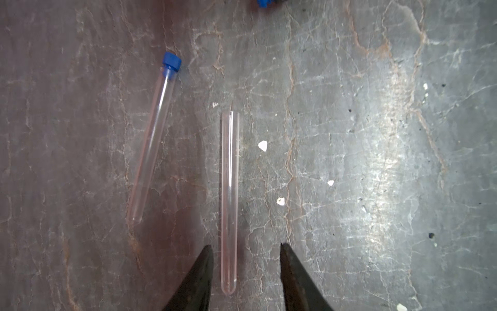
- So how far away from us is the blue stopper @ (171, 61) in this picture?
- Around 16.7 centimeters
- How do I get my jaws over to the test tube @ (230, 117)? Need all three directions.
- Left by 1.6 centimeters, up by 4.4 centimeters and forward by 9.5 centimeters
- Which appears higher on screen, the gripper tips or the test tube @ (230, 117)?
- The test tube @ (230, 117)
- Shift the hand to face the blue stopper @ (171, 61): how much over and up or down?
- Left by 7.2 centimeters and up by 8.7 centimeters
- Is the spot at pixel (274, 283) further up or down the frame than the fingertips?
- Down
